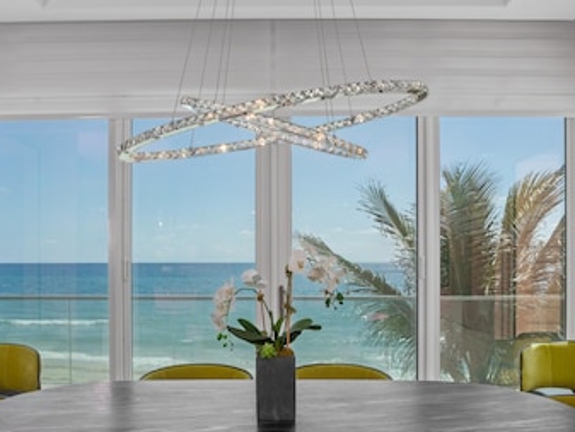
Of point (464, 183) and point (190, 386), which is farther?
point (464, 183)

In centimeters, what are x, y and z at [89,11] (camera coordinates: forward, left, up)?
(390, 116, 120)

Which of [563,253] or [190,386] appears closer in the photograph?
[190,386]

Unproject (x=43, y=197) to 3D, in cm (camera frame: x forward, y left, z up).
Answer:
(448, 168, 13)

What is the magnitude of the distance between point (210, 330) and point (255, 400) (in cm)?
219

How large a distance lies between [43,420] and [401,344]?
285 centimetres

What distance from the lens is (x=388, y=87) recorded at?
238cm

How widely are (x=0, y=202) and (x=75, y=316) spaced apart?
94 cm

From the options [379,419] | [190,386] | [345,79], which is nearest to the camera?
[379,419]

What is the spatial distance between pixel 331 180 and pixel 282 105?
2.12 metres

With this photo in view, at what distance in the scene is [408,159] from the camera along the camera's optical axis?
4.47m

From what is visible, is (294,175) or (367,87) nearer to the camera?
(367,87)

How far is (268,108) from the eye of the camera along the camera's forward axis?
7.65 feet

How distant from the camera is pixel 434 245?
437 centimetres

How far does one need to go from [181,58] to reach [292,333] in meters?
2.59

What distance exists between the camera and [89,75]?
423 centimetres

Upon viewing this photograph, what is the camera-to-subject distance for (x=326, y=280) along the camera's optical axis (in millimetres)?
2079

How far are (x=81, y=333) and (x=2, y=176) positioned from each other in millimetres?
1205

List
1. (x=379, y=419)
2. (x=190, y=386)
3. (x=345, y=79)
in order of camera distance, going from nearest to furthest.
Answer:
1. (x=379, y=419)
2. (x=190, y=386)
3. (x=345, y=79)

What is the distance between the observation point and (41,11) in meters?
3.88

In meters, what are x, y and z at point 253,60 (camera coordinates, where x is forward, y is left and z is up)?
(4.22, 0.22, 0.98)

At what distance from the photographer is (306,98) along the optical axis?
2.29 m

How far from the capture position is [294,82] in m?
4.23
